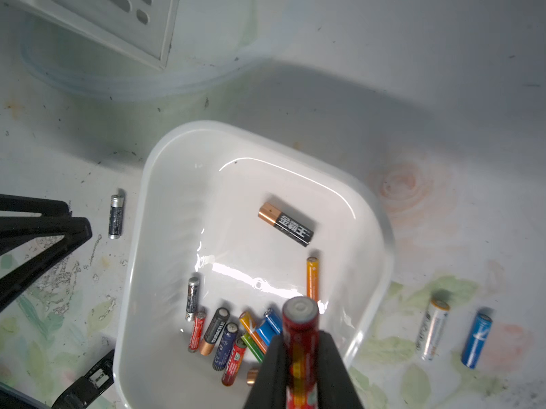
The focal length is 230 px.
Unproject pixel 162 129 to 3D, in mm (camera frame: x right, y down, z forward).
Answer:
(-100, -65, 225)

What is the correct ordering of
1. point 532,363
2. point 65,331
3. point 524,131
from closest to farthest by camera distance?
point 524,131
point 532,363
point 65,331

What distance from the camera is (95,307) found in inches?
11.51

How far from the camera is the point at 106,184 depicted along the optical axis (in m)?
0.254

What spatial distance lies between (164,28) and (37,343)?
0.403 metres

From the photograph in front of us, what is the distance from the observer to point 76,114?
250 mm

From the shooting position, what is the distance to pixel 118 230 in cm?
25.6

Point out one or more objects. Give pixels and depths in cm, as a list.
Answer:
- red battery (300,318): 7.9 cm

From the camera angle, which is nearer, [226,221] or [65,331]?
[226,221]

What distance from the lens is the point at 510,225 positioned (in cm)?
15.6

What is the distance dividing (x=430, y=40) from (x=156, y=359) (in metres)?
0.341

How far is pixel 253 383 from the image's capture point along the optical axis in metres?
0.074

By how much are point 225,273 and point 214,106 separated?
0.474ft

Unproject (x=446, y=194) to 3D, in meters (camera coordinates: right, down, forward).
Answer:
(0.134, -0.007, 0.165)

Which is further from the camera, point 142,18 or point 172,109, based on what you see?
point 172,109

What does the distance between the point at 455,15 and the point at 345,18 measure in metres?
0.073

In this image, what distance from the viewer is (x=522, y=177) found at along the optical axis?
0.150 meters

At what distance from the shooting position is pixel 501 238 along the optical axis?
15.9cm
